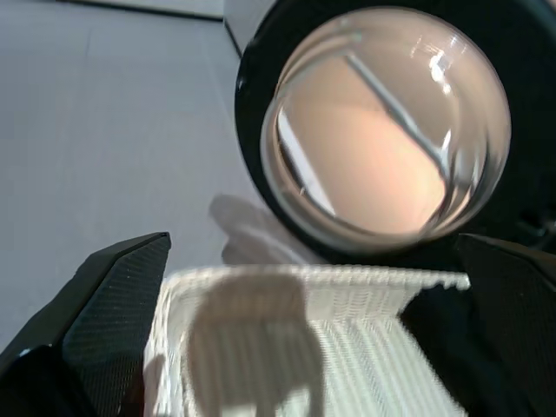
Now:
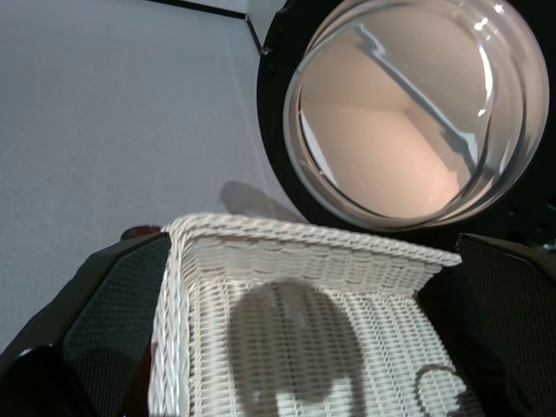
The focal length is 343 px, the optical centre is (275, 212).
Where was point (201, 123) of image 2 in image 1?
[185, 138]
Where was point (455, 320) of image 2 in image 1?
[438, 336]
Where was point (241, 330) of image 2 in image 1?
[232, 370]
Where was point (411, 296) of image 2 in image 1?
[396, 315]
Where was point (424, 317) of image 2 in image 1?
[409, 336]
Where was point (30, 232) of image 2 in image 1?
[23, 265]
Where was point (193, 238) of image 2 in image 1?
[178, 296]
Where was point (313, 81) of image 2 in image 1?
[288, 108]
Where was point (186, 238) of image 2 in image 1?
[171, 298]
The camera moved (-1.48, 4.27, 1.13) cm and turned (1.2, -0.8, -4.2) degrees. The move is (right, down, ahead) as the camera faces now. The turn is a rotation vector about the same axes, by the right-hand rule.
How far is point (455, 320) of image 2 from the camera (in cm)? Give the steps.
In image 1: (438, 336)
Lens distortion: small
Corrected for the turn = (438, 336) rotated by (-1.2, 0.8, 4.2) degrees = (435, 357)
Shift in y = 357 - 320 = 37 px
Pixels from centre = 357 - 212 = 145 px
Depth = (focal length * move down - pixels from centre * move ahead) / shift = (343 * 4.27 - 145 * 1.13) / 37 = (1464.61 - 163.85) / 37 = 1300.76 / 37 = 35.2 cm
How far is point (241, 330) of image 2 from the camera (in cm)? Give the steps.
In image 1: (232, 370)
Lens distortion: small
Corrected for the turn = (232, 370) rotated by (-1.2, 0.8, 4.2) degrees = (225, 375)
Shift in y = 375 - 330 = 45 px
Pixels from centre = 375 - 212 = 163 px
Depth = (focal length * move down - pixels from centre * move ahead) / shift = (343 * 4.27 - 163 * 1.13) / 45 = (1464.61 - 184.19) / 45 = 1280.42 / 45 = 28.5 cm
